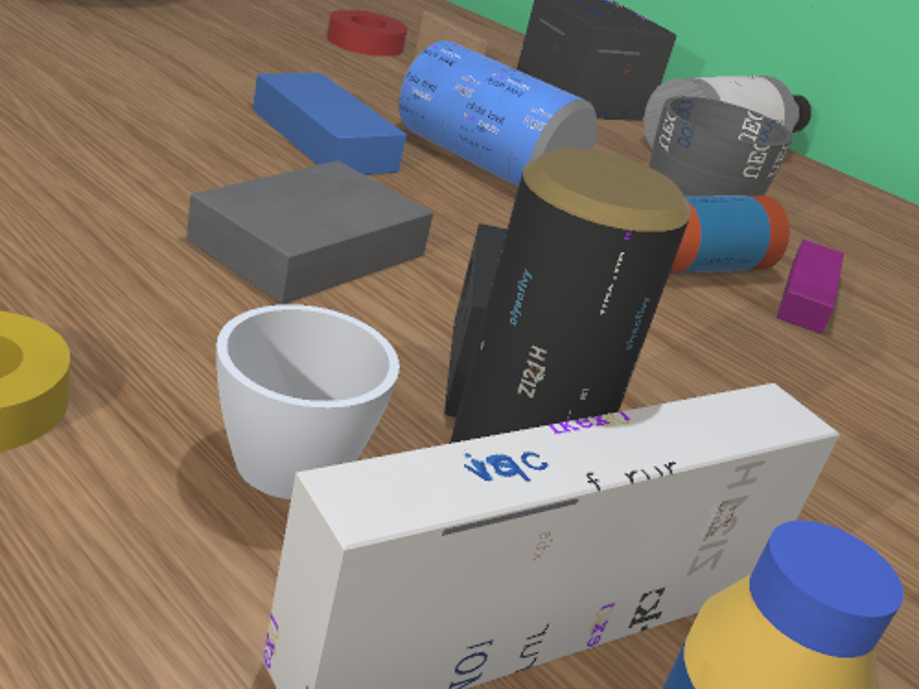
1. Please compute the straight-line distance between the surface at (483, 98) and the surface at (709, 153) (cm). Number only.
14
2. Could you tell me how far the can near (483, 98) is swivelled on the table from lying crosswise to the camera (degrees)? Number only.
41
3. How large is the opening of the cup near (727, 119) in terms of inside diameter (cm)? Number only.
7
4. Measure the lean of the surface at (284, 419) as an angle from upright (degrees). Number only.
7
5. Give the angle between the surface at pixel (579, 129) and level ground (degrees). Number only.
90
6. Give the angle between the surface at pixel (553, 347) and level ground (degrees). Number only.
90
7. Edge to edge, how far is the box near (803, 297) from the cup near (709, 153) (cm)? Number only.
4
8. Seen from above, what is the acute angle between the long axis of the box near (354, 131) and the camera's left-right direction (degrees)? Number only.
54
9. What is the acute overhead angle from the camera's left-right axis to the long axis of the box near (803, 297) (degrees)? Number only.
68
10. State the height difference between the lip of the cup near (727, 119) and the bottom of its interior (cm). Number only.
6
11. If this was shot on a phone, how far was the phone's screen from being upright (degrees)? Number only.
30
